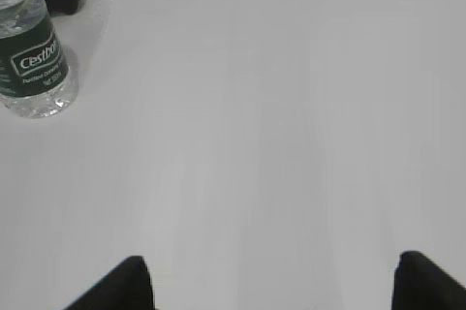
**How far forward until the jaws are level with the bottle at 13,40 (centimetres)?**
23.8cm

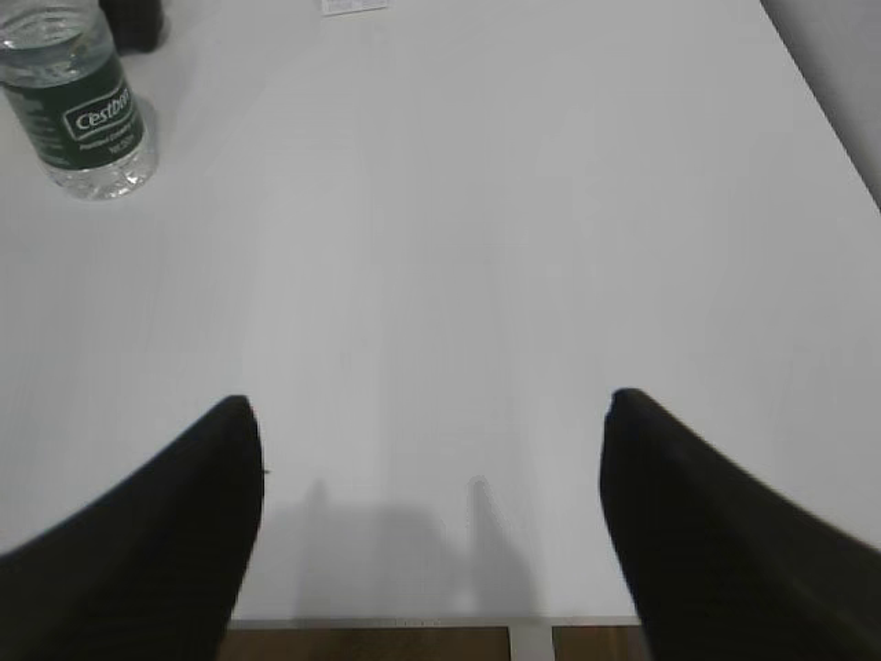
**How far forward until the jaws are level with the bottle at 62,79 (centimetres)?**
23.7cm

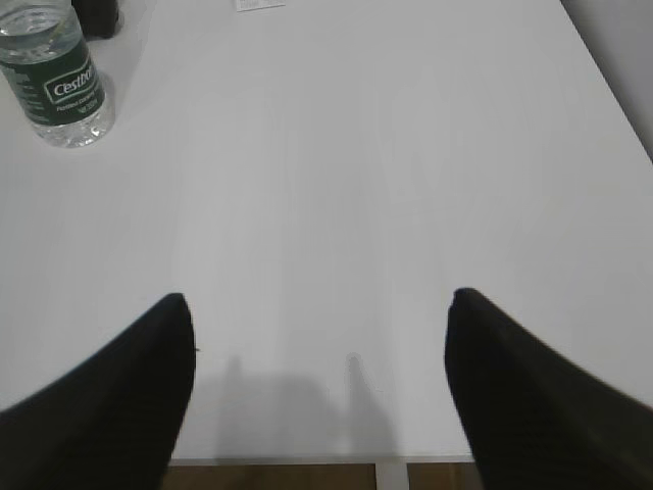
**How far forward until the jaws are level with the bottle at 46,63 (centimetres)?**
23.8cm

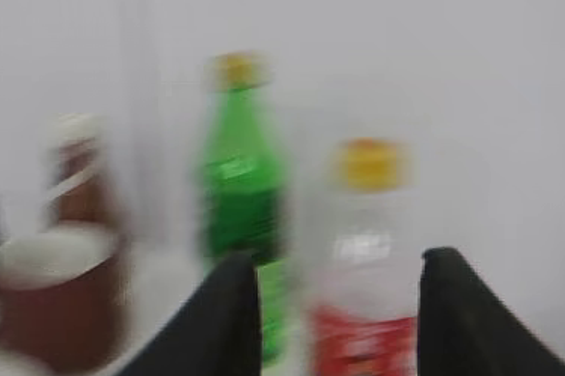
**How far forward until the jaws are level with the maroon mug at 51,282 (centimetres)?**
30.0cm

